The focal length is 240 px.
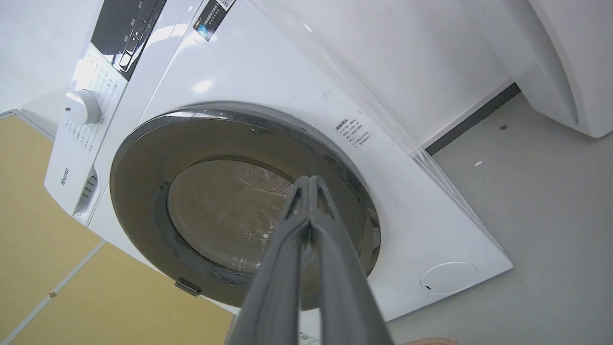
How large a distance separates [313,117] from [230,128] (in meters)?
0.12

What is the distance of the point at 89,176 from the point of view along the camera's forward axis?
45.6 centimetres

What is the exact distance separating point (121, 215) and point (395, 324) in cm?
67.5

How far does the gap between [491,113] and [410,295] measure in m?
0.67

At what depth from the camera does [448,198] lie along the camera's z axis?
384mm

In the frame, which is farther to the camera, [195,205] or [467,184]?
[467,184]

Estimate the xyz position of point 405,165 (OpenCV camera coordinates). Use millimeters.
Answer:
(152, -8, 358)

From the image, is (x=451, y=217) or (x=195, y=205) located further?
(x=195, y=205)

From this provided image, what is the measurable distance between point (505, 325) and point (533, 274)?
0.12m

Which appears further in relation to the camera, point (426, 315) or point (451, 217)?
point (426, 315)

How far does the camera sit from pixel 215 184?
1.534 ft

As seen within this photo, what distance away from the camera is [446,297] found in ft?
1.75

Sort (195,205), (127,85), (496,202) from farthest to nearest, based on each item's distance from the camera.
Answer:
1. (496,202)
2. (195,205)
3. (127,85)

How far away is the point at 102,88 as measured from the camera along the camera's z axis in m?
0.36

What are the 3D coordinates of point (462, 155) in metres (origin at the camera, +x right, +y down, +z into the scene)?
(0.525, -0.050, 0.778)

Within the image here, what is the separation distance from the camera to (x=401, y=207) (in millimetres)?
402

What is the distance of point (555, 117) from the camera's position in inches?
22.13

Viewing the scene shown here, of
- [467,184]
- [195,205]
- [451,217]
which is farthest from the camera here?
[467,184]

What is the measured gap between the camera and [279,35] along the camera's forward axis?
28.4cm

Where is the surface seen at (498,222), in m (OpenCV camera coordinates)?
(0.468, 0.127, 0.558)

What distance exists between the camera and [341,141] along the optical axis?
0.35m

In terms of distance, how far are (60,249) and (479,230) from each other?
1.34m

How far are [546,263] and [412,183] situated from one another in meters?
0.35
